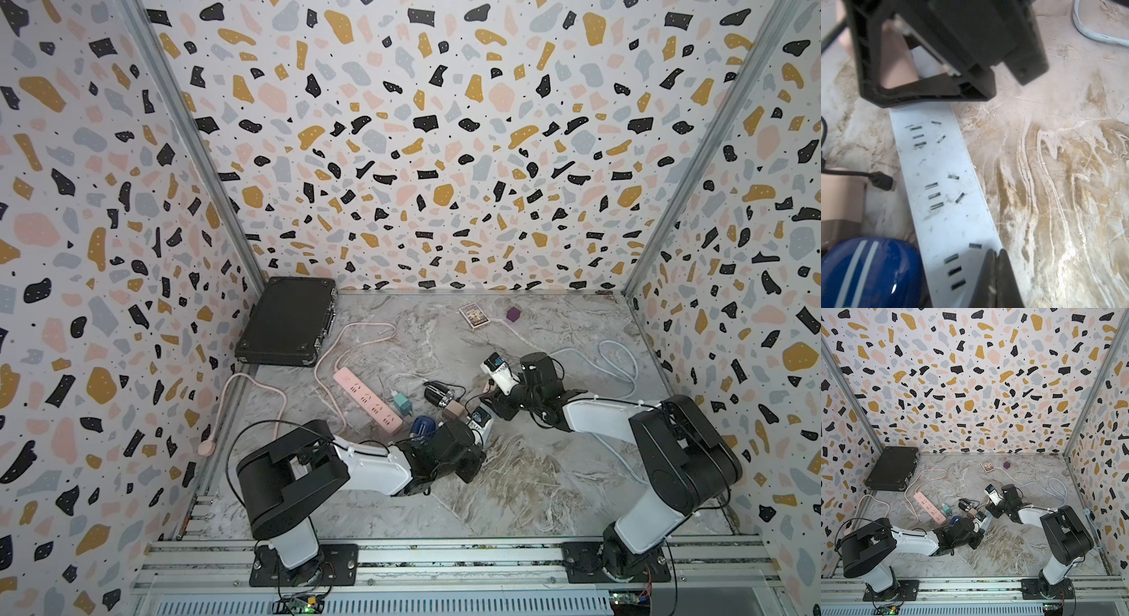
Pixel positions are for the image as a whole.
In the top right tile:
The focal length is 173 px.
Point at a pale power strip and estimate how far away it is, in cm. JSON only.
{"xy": [941, 173], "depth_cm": 11.4}
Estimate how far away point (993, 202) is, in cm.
13.6
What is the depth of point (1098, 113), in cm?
18.7
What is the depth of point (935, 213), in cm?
10.1
